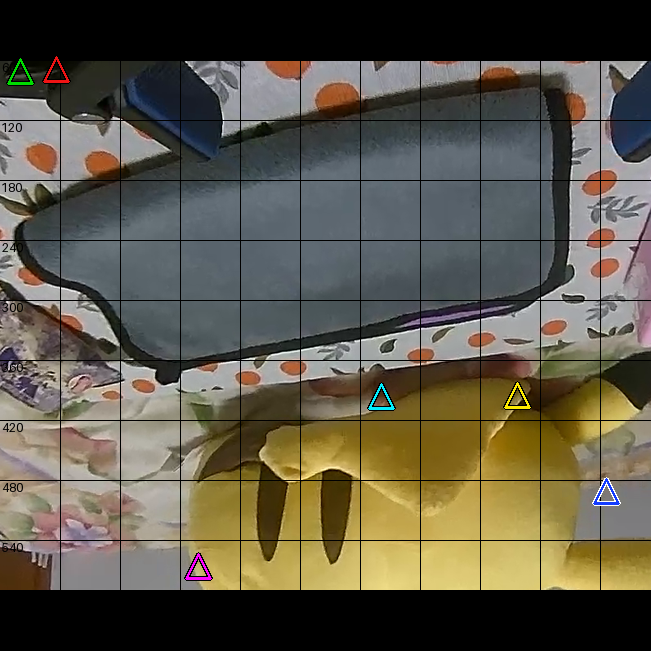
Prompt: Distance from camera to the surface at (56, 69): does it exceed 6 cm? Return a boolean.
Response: True

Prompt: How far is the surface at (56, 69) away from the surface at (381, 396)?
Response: 47.9 cm.

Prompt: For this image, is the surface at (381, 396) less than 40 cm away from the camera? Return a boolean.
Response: False

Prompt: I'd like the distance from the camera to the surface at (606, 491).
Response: 145.2 cm.

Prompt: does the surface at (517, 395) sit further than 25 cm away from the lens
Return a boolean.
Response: True

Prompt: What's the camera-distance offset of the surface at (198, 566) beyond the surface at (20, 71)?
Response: 45.2 cm.

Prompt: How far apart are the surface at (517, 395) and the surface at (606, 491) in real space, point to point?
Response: 116.9 cm.

